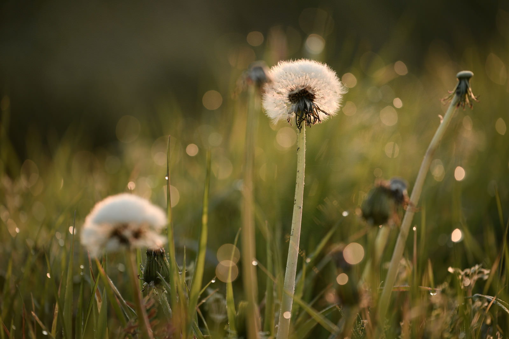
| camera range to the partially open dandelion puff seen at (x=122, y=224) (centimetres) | 21 |
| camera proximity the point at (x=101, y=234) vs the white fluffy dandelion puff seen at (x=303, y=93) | point at (x=101, y=234) |
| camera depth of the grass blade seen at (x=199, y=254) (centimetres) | 25 |
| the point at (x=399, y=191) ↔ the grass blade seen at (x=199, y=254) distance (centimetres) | 12 |
